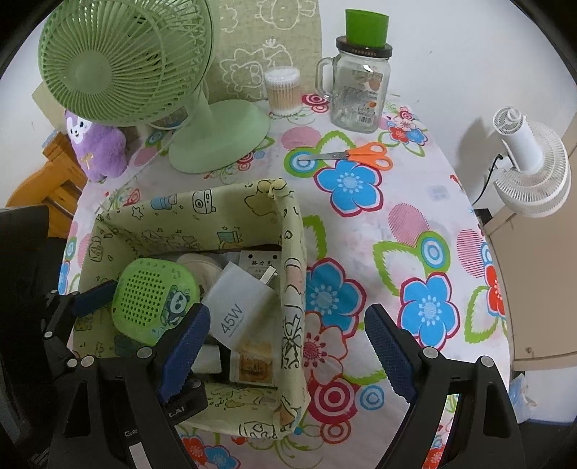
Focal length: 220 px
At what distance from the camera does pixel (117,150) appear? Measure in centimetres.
Estimated at 29.5 cm.
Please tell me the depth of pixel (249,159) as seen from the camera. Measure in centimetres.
Roughly 29.2 cm from the viewpoint.
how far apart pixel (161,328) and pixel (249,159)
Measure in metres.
Best guess: 0.242 m.
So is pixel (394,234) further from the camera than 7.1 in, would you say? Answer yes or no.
Yes.
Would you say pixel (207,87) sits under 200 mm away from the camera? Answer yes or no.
No.
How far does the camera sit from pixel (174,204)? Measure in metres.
0.153 m, roughly.
